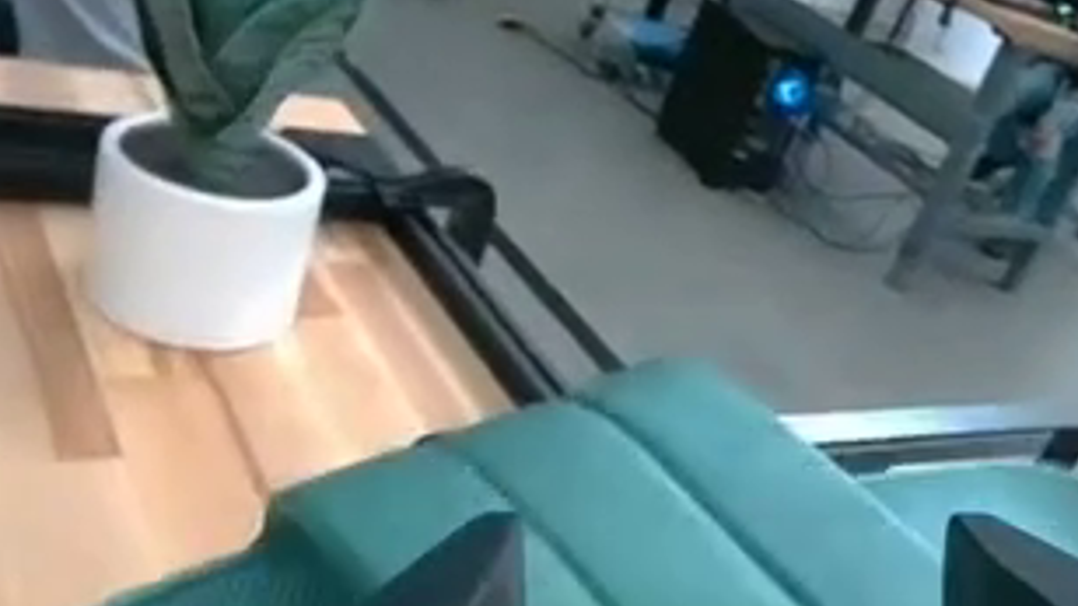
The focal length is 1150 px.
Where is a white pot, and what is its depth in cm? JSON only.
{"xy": [208, 211], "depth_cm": 47.8}
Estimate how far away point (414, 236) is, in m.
0.66
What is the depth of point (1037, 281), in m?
3.94
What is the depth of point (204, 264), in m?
0.49
